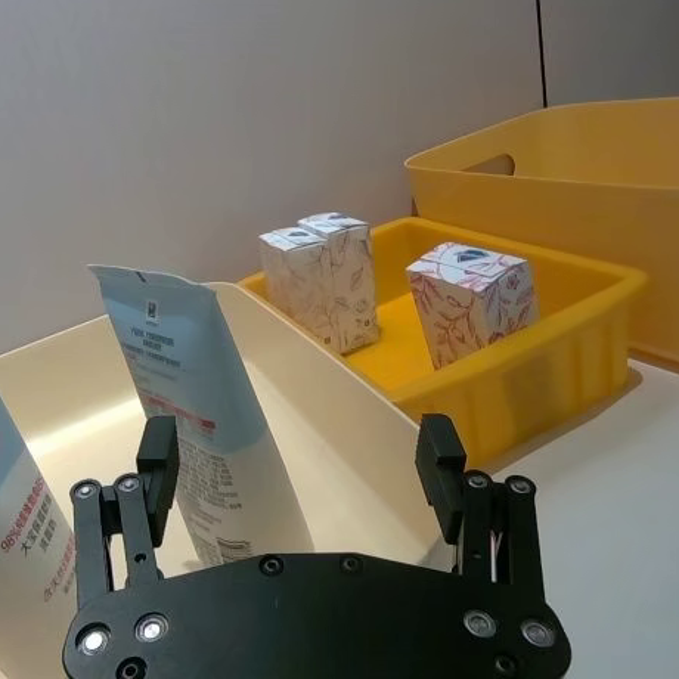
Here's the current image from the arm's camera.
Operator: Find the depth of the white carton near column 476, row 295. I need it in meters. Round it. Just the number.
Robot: 0.29
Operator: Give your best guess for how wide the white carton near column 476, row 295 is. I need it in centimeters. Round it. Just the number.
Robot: 7
